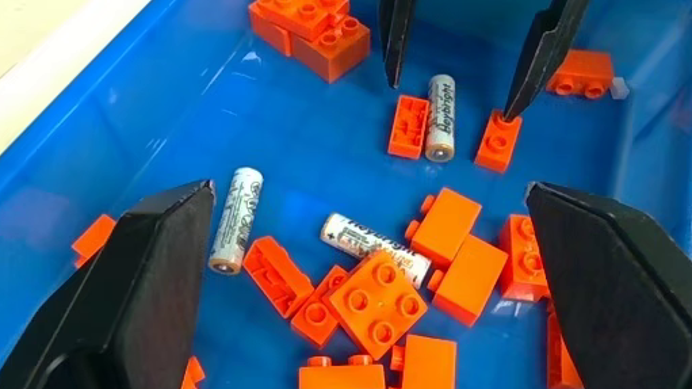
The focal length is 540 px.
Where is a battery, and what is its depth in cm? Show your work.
Pixel: (240, 208)
Edges: (222, 273), (250, 168)
Apparent span = √((250 − 222)² + (273 − 168)²) = 109 px
Actual span ≈ 4.7 cm
Depth = focal length × actual span ÷ apparent span = 540 × 4.7 ÷ 109 = 23.3 cm
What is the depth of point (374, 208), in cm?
24.1
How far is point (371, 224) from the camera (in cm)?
23.6
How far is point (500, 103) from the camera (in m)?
0.273
